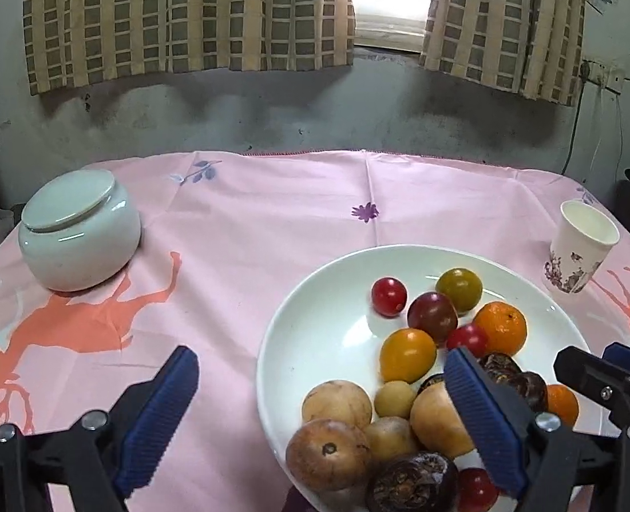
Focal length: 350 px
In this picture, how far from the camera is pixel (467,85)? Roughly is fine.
Its depth is about 81 cm.
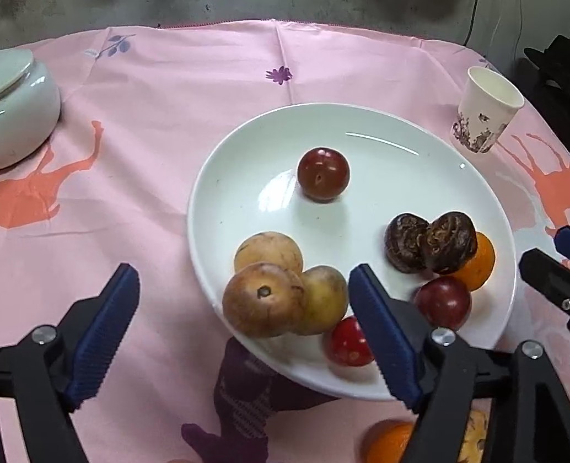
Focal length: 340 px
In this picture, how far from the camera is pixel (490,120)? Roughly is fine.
Its depth is about 29 cm.
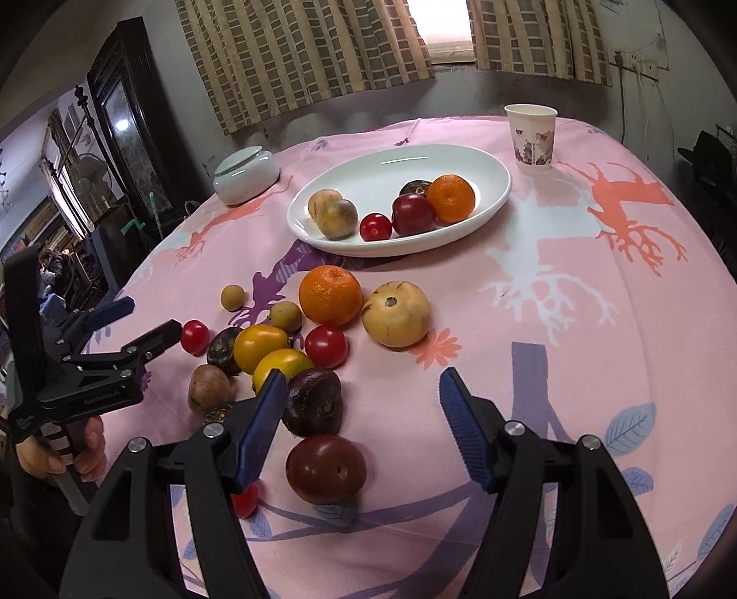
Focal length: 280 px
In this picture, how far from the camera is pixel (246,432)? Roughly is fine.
Its depth is about 8 cm.
